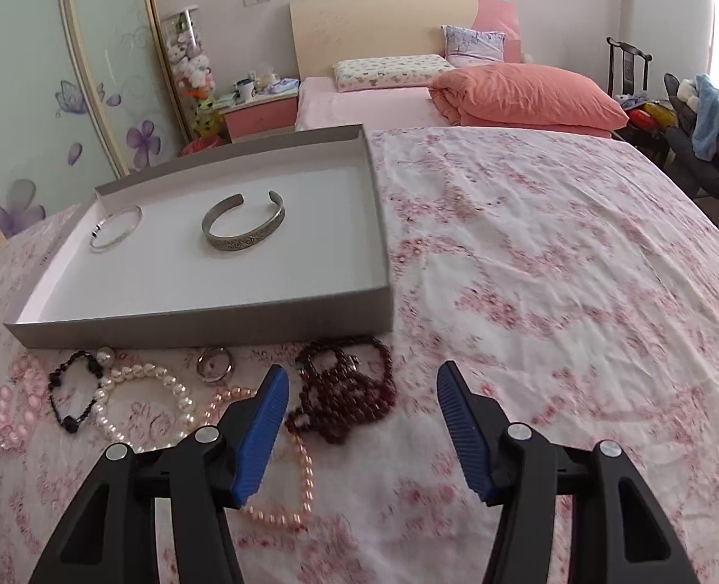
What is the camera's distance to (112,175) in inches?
45.85

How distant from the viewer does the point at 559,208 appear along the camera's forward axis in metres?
0.22

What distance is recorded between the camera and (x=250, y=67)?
165.0 centimetres

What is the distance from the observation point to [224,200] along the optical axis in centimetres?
24.7

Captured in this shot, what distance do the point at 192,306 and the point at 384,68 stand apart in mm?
1734

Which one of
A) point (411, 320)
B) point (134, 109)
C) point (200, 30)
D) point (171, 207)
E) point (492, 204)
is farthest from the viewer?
point (200, 30)

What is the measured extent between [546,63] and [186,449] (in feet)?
9.16

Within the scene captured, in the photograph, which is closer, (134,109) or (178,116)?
(134,109)

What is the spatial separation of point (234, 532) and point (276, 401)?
0.07 metres

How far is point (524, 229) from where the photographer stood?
20.5cm

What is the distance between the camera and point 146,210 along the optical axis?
27.6 cm

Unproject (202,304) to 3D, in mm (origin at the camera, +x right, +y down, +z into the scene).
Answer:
(-97, 8, 187)

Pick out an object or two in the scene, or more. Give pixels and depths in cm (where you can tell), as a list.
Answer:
- pink pearl strand (280, 473)
- wide cuff (244, 227): 23.3 cm
- black bracelet (74, 394)
- tray (386, 309): 14.6 cm
- floral cloth (550, 272): 17.8 cm
- ring (215, 365)

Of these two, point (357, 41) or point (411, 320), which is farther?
point (357, 41)

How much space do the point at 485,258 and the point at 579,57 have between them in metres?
2.82

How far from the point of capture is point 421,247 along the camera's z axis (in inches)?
7.96

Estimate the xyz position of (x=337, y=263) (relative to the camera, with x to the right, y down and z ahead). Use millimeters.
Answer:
(-13, -17, 198)

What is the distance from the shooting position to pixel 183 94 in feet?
5.13
